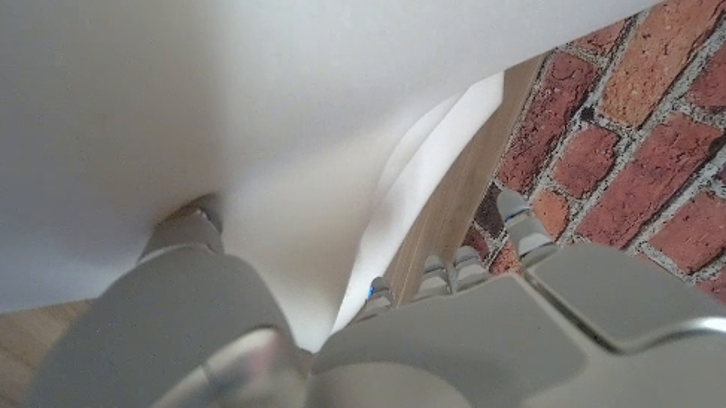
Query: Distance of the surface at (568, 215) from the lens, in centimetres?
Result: Looks like 47 cm.
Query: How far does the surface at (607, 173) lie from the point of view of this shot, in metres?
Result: It's about 0.42 m away.
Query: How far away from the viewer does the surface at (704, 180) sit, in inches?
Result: The depth is 14 in.
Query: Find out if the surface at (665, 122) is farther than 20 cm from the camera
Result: yep
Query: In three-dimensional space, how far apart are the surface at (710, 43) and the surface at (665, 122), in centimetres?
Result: 7 cm or so.
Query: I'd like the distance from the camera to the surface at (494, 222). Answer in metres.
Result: 0.57 m.
